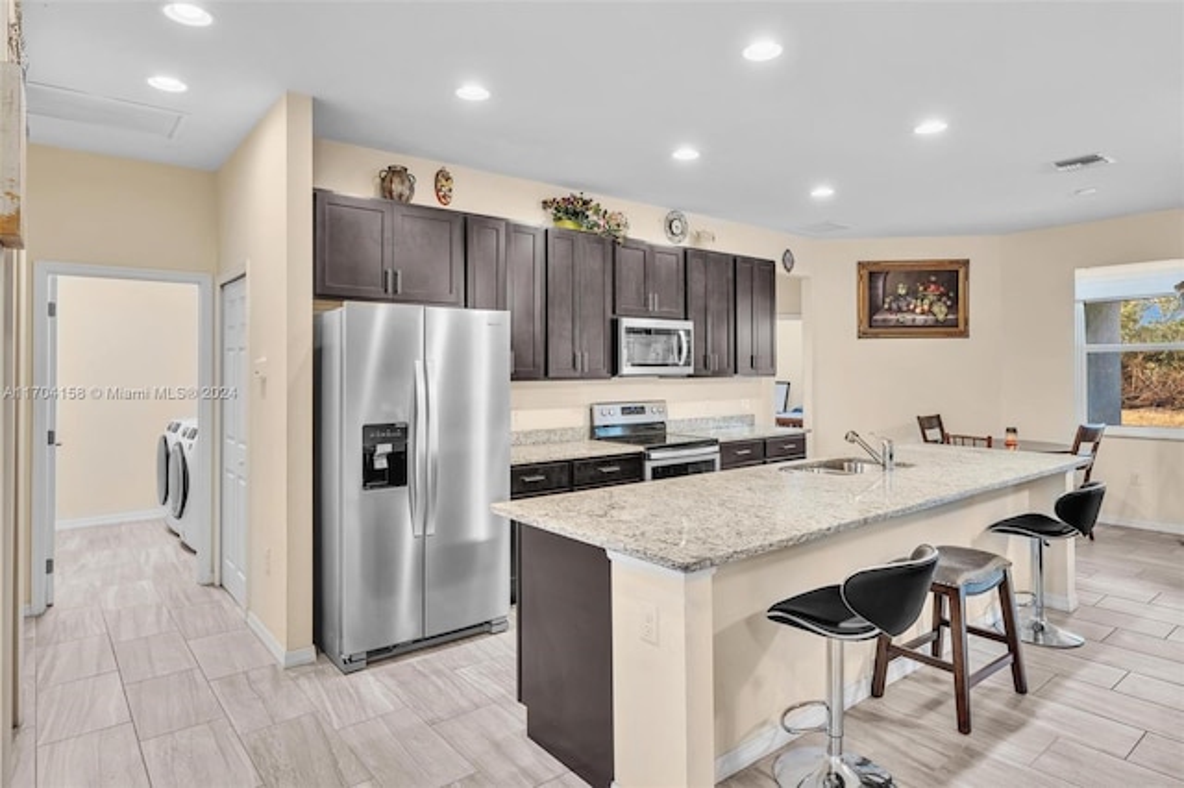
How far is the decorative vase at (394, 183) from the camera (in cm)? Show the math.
Edge pixels: (397, 164), (397, 201)
Actual size ≈ 21.9 cm
Size in the image = 201 - 164 = 37 px
Focal length ≈ 700 px
Depth = focal length × actual size / size in the image = 700 × 21.9 / 37 = 414.3 cm
